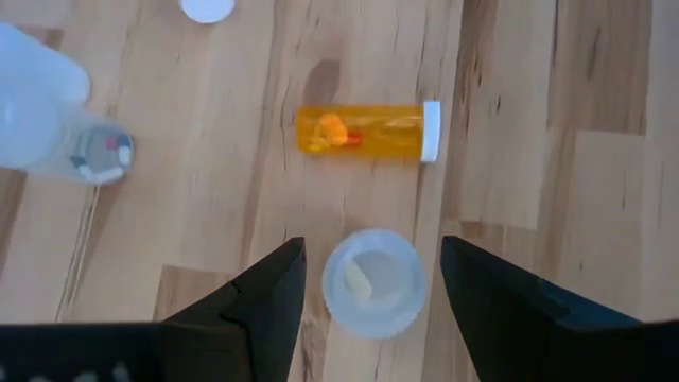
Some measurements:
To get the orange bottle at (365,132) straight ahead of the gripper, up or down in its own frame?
Up.
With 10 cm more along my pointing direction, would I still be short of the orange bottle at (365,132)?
No.
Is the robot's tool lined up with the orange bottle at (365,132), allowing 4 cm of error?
Yes.
